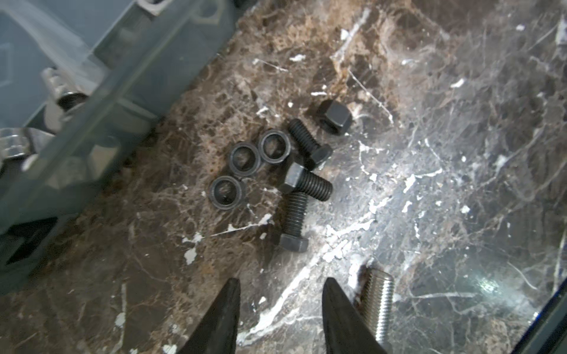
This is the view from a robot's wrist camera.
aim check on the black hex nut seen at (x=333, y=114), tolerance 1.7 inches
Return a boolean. false
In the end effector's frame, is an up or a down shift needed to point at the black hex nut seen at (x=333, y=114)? up
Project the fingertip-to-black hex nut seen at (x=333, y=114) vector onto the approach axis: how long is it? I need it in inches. about 2.3 inches
